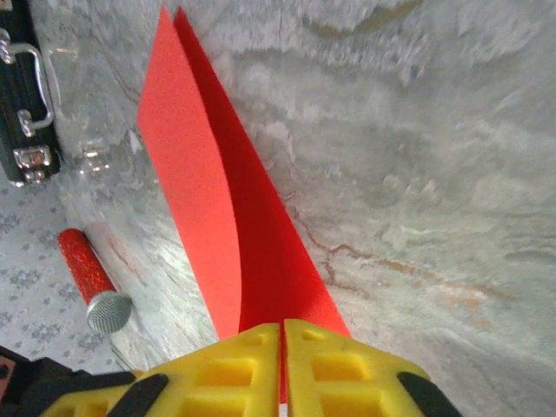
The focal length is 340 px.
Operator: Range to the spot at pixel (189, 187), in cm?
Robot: About 20.0 cm.
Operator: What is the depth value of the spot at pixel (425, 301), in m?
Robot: Somewhere near 0.105 m.
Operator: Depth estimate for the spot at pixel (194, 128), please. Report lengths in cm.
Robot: About 17.5 cm.
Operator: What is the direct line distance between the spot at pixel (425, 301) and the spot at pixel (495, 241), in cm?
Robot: Best guess: 3.0 cm.
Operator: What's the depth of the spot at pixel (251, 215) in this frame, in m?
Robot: The camera is 0.161 m from the spot at pixel (251, 215).
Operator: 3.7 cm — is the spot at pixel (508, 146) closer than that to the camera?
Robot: no
